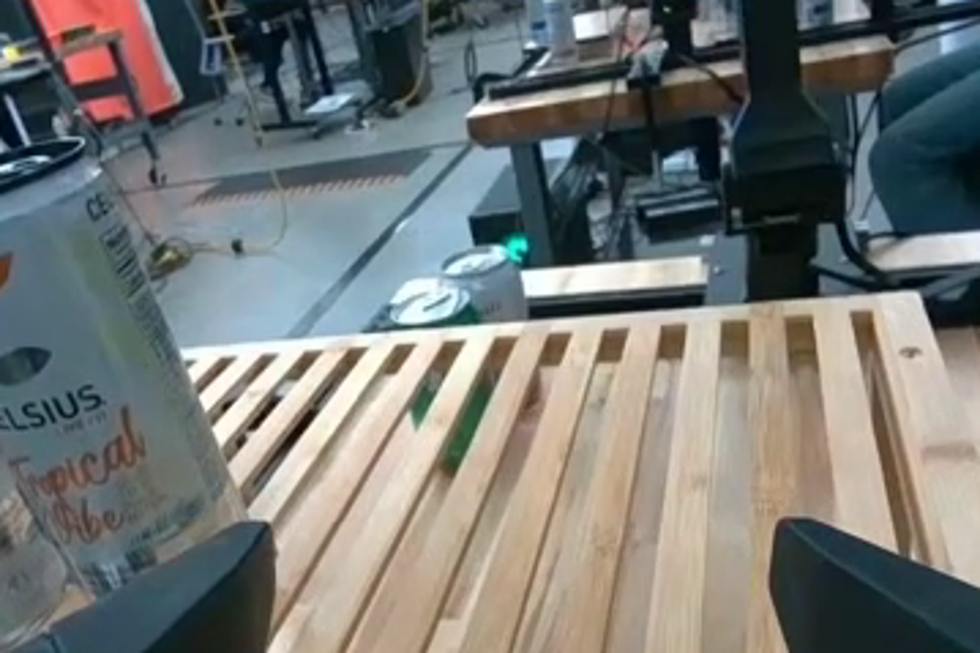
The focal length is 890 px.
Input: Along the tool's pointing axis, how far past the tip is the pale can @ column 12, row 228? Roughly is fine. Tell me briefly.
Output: 12 centimeters in the pointing direction.
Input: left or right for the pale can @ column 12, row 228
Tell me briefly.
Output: Left, as far as I can tell.
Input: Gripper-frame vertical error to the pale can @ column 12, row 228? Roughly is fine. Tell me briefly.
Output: Nudge it 2 centimeters up.
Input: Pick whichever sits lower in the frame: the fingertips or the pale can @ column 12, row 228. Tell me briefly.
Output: The fingertips are lower in the frame.
